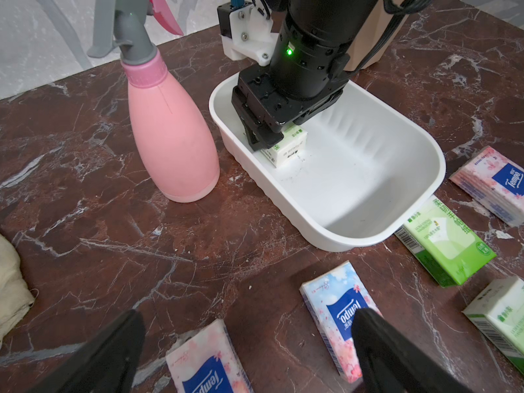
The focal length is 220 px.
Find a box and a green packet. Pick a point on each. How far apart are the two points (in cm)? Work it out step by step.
Box: pixel (205, 367), depth ≈ 17.4 cm
Green packet: pixel (443, 243), depth ≈ 21.2 cm
Offset across the image ≈ 23.8 cm
Depth offset = 21.2 - 17.4 = 3.8 cm
Distance = √(offset across the image² + depth offset²) = √(23.8² + 3.8²) = 24.1 cm
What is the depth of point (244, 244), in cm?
25.0
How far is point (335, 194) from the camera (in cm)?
27.1
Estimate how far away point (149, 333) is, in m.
0.213
